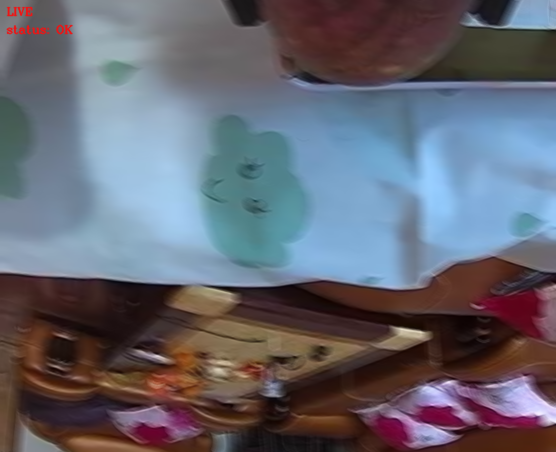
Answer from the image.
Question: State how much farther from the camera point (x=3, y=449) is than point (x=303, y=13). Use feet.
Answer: ~10.9ft

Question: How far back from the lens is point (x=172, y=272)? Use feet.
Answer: ~0.8ft

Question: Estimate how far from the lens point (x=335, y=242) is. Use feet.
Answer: ~0.7ft

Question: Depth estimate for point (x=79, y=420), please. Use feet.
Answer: ~10.3ft

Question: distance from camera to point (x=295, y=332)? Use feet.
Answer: ~5.0ft

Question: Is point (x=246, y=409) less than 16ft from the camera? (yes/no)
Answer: Yes

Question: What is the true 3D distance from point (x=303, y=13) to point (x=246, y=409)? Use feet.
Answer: ~11.4ft

